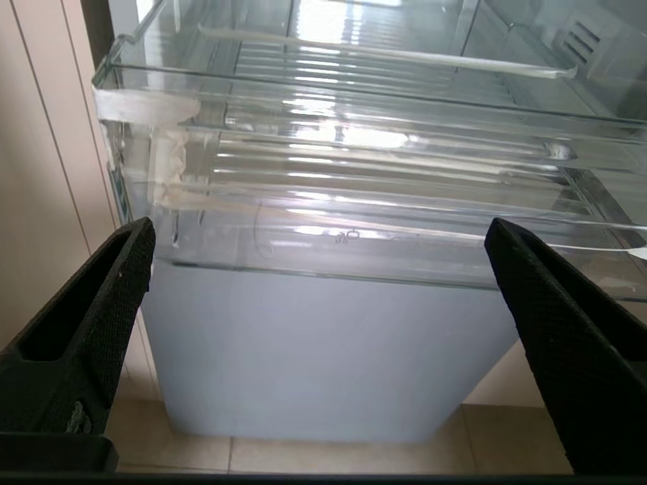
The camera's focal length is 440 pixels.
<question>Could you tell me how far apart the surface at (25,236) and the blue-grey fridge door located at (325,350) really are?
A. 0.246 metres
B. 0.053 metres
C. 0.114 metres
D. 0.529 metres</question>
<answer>D.</answer>
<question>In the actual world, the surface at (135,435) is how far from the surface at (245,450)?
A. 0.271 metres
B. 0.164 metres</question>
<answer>A.</answer>
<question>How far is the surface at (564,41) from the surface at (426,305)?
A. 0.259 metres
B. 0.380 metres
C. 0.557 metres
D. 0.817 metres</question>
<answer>B.</answer>
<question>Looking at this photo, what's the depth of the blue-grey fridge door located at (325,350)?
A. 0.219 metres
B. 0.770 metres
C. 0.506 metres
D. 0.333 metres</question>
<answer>B.</answer>
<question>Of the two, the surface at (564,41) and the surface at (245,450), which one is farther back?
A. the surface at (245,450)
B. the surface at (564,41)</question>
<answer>A.</answer>
